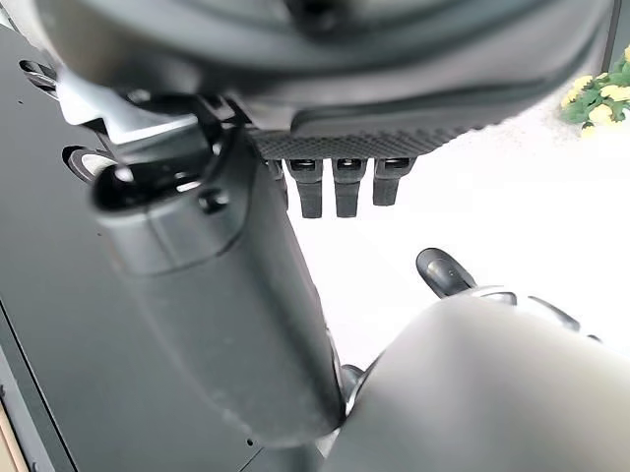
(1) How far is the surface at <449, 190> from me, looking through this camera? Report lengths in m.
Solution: Depth: 0.548 metres.
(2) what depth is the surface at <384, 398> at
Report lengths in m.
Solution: Looks like 0.097 metres.
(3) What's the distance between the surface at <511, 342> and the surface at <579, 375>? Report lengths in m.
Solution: 0.020 metres or so.
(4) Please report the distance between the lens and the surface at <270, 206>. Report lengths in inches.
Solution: It's roughly 2.5 inches from the lens.
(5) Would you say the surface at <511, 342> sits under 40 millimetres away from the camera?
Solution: no
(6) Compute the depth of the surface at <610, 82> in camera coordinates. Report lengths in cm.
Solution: Maybe 46.3 centimetres.
